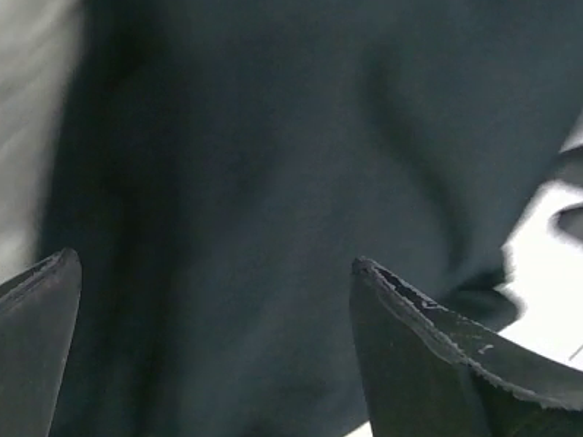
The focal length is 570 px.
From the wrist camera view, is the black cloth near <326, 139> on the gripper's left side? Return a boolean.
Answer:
False
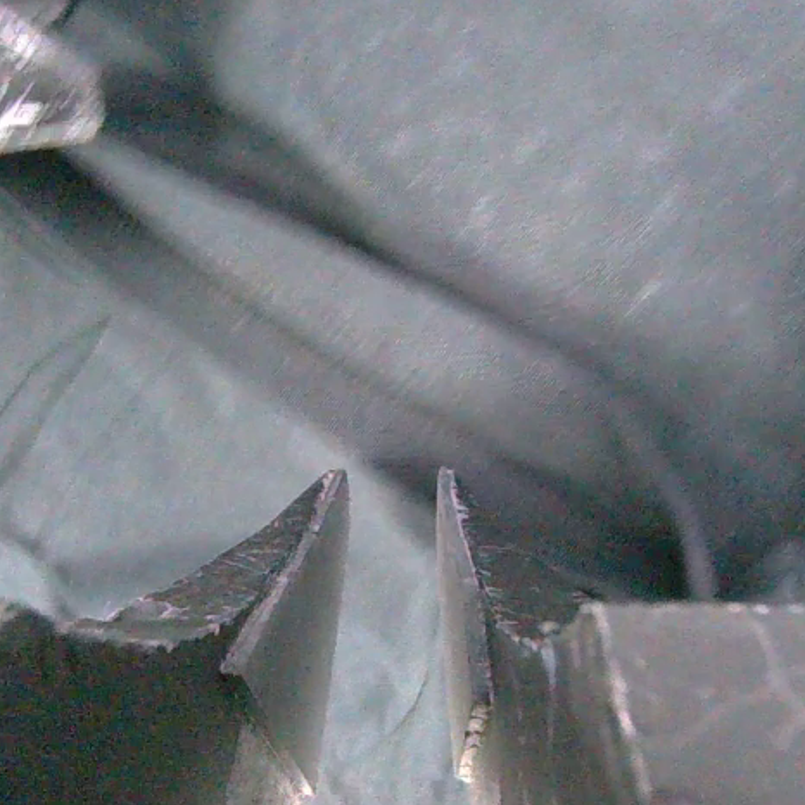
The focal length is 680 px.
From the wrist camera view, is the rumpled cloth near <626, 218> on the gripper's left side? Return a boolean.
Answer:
False
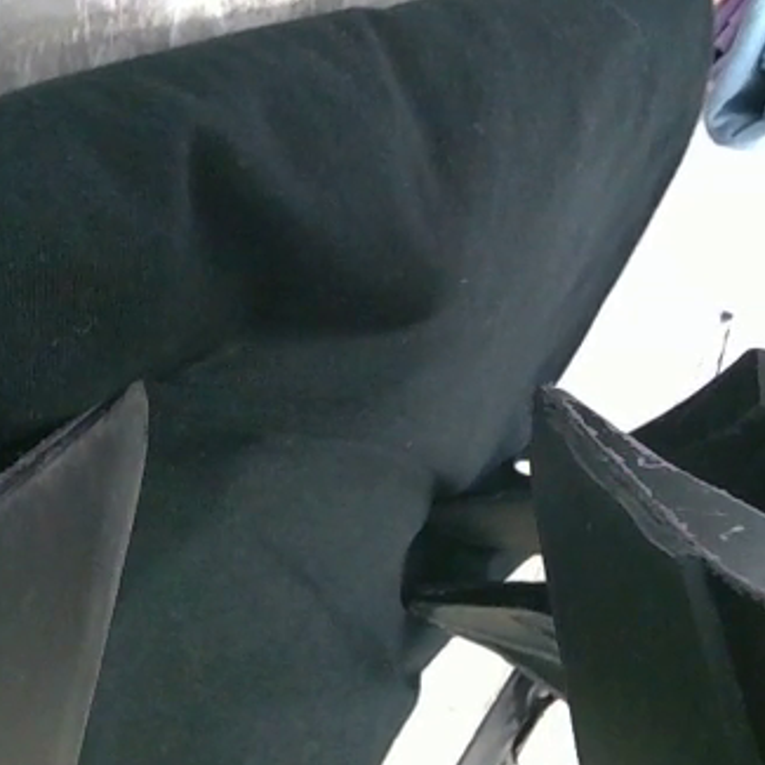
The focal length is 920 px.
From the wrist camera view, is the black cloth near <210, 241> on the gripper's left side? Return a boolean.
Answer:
True
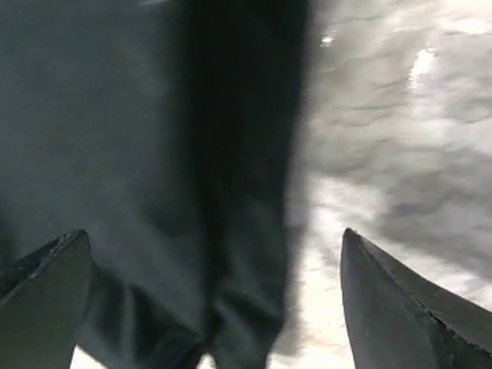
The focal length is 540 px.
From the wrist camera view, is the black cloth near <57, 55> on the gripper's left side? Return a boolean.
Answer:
True
